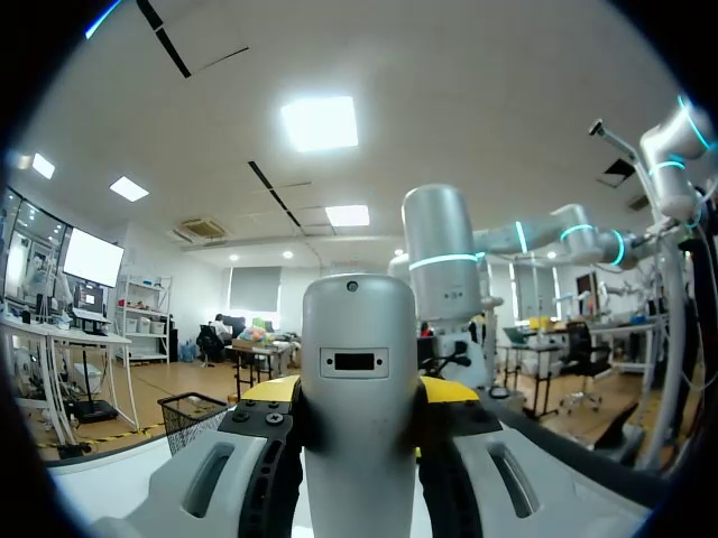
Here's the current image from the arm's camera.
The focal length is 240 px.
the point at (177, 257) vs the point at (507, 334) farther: The point at (177, 257).
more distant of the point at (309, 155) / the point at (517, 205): The point at (517, 205).
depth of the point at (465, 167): 2.31 meters.
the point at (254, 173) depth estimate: 2.33 meters.
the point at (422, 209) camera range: 0.31 meters.
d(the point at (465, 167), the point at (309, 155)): 1.71 meters.
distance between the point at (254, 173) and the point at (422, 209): 2.68 meters.
